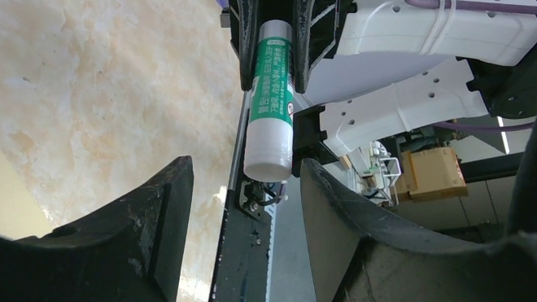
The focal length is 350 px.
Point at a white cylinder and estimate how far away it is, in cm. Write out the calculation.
Location: (268, 159)
Edge pixels: (250, 99), (292, 102)
Apparent span = √((292 - 250)² + (102 - 99)²) = 42 px
True span ≈ 1.8 cm
Distance = focal length · true span / apparent span = 350 · 1.8 / 42 = 15.0 cm
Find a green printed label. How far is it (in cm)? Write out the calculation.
Location: (272, 85)
Edge pixels: (253, 78), (291, 81)
Apparent span = √((291 - 253)² + (81 - 78)²) = 38 px
True span ≈ 1.7 cm
Distance = focal length · true span / apparent span = 350 · 1.7 / 38 = 15.7 cm
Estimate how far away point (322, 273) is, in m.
0.101
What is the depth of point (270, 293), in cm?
53.7
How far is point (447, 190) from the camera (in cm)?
382.8
